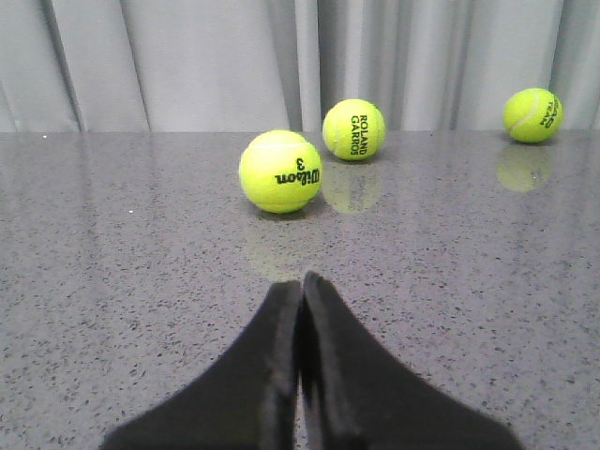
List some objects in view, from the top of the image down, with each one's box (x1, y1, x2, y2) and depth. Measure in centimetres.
yellow tennis ball: [503, 88, 562, 142]; 53.5 cm
yellow tennis ball: [322, 98, 386, 160]; 48.0 cm
yellow tennis ball: [238, 129, 322, 214]; 34.8 cm

